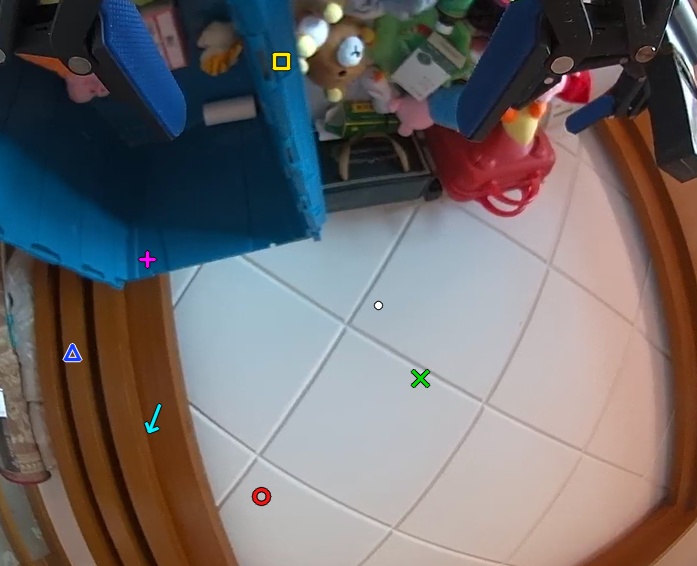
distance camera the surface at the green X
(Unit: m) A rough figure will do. I'd say 0.83 m.
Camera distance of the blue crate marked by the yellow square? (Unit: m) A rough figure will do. Roughly 0.20 m.
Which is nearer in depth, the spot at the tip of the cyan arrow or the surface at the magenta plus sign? It's the surface at the magenta plus sign.
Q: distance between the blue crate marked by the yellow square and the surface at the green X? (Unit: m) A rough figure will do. Looks like 0.78 m.
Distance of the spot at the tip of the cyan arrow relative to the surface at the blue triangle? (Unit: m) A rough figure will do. Straight line: 0.30 m.
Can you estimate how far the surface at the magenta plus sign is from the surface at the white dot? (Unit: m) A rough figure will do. Approximately 0.55 m.
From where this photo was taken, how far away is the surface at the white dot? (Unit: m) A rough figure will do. About 0.86 m.
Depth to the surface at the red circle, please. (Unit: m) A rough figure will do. That's 0.77 m.
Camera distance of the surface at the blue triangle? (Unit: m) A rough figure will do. Somewhere near 0.69 m.
